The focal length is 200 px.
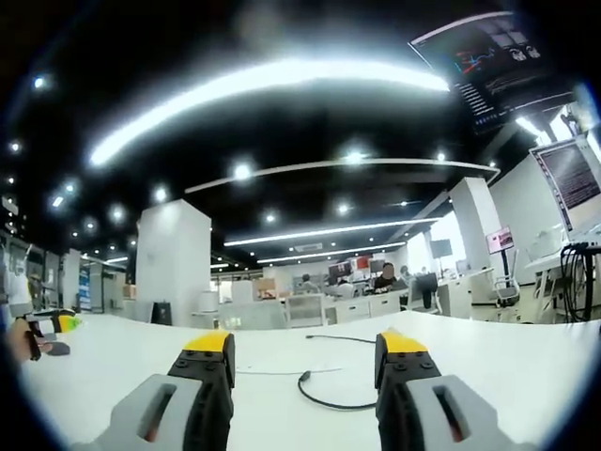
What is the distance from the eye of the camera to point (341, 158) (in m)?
3.05

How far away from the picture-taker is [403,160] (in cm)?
265.6

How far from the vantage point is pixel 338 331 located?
82.3 cm

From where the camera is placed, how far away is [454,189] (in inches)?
130.65

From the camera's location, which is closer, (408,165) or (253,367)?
(253,367)

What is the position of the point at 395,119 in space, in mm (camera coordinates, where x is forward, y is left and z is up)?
(2145, -1261, 1622)

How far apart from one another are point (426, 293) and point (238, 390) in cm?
233.4

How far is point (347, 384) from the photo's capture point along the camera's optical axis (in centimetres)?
30.2

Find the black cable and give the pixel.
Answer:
(328, 404)

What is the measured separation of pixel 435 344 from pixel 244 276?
547.5 centimetres

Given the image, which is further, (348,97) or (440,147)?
(440,147)

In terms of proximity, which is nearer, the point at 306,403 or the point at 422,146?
the point at 306,403

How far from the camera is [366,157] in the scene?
9.724 feet

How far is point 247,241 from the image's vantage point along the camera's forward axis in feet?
16.50

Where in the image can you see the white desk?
(527, 365)

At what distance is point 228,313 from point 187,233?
229.5 cm

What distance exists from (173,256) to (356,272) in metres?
4.60

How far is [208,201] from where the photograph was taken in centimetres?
375.6

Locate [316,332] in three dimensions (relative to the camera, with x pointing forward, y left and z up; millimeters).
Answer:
(866, -64, -442)
